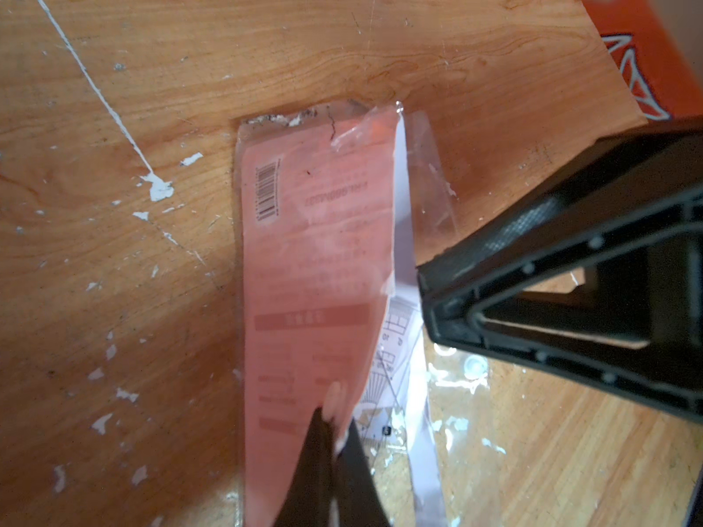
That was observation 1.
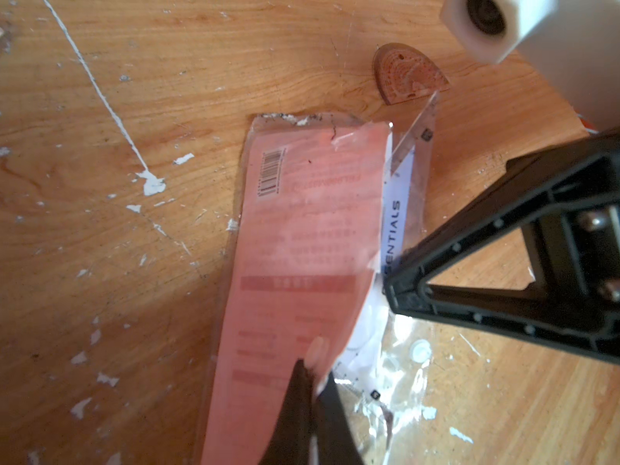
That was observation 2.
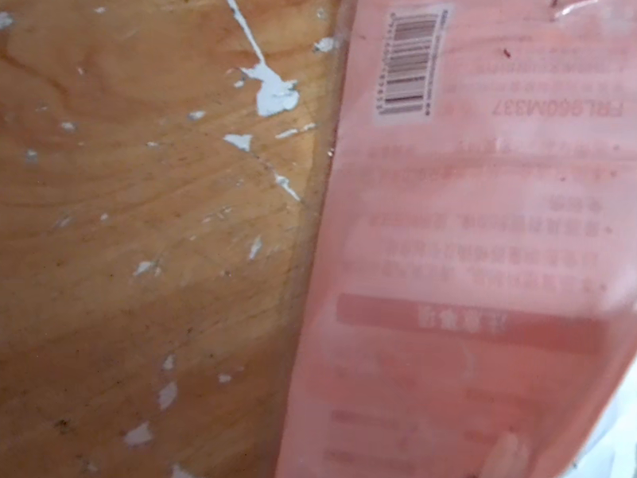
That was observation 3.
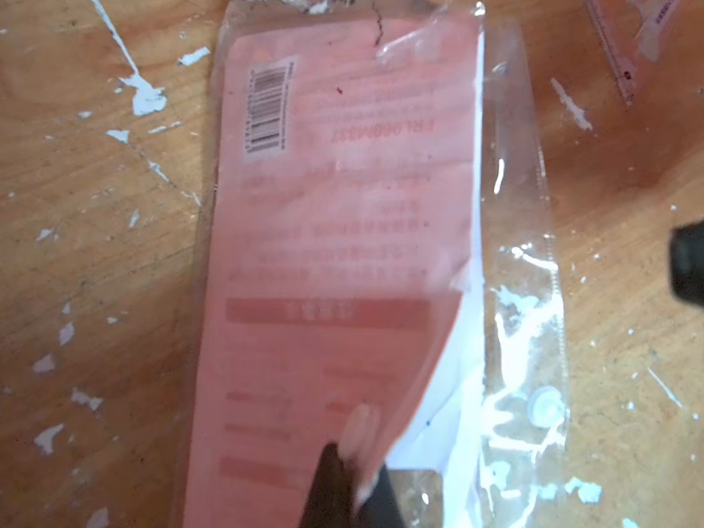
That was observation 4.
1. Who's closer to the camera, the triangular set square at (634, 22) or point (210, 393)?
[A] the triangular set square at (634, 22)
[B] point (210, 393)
[B]
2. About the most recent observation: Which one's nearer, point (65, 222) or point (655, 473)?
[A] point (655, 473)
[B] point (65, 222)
[B]
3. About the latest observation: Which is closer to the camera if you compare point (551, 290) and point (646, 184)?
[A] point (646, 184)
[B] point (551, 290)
[B]
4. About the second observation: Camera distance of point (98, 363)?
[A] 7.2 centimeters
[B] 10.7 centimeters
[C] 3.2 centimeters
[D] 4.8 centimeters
[B]
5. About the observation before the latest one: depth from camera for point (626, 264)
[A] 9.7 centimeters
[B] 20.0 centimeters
[A]
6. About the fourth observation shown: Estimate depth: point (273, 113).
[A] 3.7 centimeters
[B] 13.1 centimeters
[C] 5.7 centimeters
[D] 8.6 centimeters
[B]
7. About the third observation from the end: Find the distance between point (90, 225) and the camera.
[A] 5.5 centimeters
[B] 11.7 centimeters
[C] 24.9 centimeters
[B]
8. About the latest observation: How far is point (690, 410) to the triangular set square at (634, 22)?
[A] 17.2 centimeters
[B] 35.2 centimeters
[A]
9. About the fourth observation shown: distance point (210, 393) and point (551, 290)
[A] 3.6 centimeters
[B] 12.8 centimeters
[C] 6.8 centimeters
[B]
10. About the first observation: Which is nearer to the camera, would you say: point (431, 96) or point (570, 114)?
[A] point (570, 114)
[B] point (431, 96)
[B]
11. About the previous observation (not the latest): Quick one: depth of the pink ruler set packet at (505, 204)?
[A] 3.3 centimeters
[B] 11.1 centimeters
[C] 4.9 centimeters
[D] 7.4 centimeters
[B]
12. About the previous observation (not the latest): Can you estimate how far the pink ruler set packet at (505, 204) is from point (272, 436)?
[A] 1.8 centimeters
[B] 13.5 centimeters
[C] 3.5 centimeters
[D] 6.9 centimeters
[D]
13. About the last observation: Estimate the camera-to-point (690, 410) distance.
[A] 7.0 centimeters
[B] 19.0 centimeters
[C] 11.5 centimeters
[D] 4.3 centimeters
[B]
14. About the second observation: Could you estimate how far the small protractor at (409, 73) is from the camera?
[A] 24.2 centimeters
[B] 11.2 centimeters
[A]
